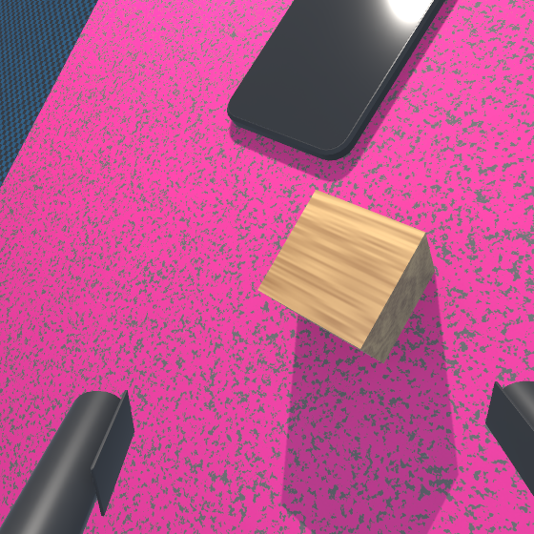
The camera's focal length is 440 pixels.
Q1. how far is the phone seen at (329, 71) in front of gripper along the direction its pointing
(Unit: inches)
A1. It's 5.6 inches.

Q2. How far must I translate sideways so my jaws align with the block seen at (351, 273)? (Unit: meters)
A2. 0.017 meters right, roughly.

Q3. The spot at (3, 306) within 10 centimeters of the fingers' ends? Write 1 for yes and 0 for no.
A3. 0

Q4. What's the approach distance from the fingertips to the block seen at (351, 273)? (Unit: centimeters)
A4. 4.4 centimeters in the pointing direction.

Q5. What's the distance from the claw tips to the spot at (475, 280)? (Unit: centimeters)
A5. The gap is 9.2 centimeters.

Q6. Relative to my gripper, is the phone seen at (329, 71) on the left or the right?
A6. I'm going with right.

